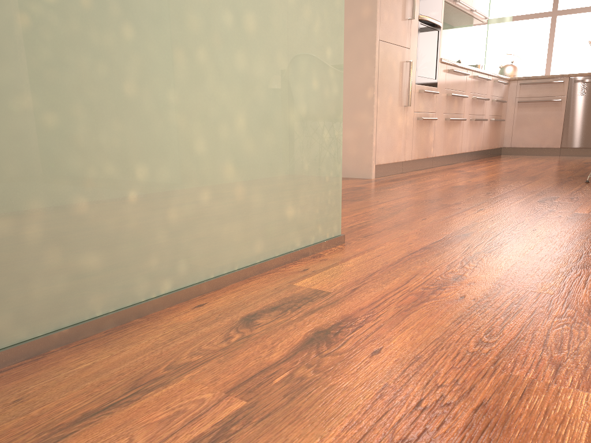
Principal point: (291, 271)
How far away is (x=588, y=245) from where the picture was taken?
1.53 meters

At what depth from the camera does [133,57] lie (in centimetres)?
90

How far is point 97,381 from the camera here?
2.42 feet

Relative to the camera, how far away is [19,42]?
740 mm

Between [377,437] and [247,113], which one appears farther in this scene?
[247,113]

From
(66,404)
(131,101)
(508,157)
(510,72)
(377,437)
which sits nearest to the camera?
(377,437)

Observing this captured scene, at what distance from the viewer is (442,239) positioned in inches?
64.5

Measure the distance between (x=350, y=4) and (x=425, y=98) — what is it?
3.54 feet

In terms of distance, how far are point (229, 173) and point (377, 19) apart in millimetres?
2662

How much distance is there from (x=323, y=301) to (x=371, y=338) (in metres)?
0.20

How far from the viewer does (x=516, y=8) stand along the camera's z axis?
10285 mm

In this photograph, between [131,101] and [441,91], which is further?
[441,91]

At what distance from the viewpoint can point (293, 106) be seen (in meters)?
1.29

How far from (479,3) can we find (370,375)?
6.25 m

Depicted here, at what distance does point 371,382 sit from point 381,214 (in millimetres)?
1473

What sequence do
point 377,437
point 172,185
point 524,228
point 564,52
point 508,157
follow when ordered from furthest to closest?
point 564,52 → point 508,157 → point 524,228 → point 172,185 → point 377,437

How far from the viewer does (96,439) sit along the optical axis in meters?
0.60

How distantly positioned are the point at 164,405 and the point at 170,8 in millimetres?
721

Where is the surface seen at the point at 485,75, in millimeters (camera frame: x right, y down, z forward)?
(2013, -2026, 5286)

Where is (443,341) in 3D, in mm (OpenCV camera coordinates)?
(256, 119, 860)

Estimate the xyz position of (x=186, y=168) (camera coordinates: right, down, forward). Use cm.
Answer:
(-21, -21, 103)

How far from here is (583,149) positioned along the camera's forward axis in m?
5.79

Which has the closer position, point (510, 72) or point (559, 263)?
point (559, 263)
